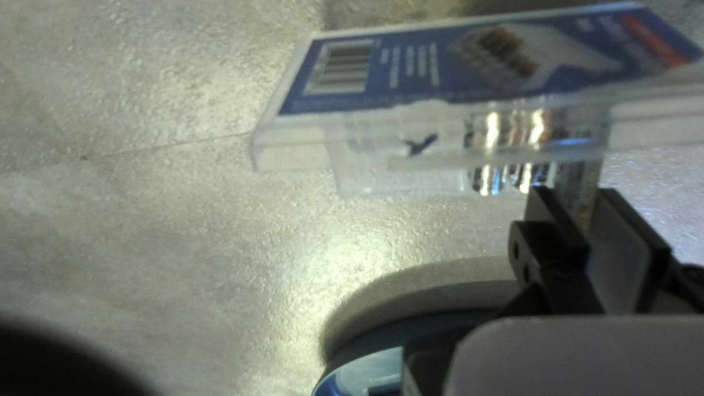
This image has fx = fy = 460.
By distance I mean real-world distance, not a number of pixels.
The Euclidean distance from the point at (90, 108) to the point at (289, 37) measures 0.092 m.
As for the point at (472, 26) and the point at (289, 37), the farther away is the point at (289, 37).
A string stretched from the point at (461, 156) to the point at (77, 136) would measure 0.182 m.
